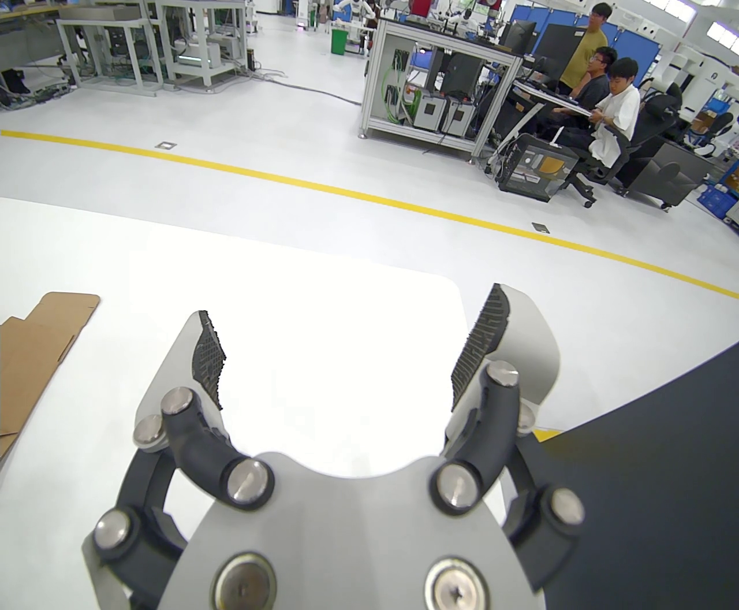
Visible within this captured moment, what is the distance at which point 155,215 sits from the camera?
1.471 meters

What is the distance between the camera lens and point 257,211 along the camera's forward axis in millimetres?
1614

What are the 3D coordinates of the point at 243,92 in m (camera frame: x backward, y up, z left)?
(-3.013, 2.290, 1.311)

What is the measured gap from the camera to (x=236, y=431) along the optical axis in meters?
0.283

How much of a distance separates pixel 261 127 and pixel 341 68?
10.324 feet

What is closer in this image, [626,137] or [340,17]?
[626,137]

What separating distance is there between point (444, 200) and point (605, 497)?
6.244 feet

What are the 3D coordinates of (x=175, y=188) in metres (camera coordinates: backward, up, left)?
(-1.652, 0.653, 1.128)

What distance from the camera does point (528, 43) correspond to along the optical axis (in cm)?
239.6

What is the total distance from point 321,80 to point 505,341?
15.894 feet

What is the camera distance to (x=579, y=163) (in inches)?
92.61

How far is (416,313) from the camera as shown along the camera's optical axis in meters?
0.425

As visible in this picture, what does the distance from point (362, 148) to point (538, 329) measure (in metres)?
2.730

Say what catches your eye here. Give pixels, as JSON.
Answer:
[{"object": "carton", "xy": [35, 339]}]

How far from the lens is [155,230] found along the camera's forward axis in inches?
18.07

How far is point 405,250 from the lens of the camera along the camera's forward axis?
1.585m

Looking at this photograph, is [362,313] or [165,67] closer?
[362,313]

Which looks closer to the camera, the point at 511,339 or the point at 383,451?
the point at 511,339
